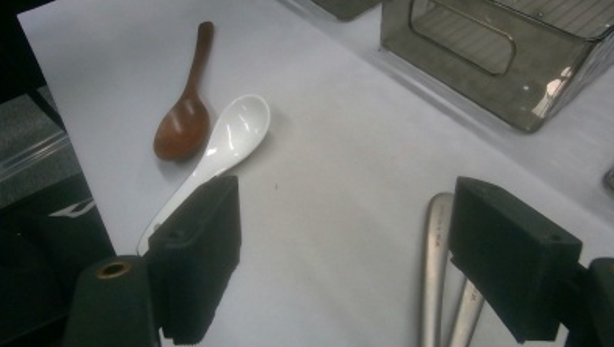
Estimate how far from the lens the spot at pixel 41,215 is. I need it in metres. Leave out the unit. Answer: 0.358
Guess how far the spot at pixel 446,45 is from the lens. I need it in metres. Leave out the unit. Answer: 0.243
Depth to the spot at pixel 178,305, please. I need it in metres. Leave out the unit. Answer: 0.067
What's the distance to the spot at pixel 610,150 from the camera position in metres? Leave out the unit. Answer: 0.219
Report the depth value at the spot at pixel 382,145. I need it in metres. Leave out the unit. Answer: 0.243
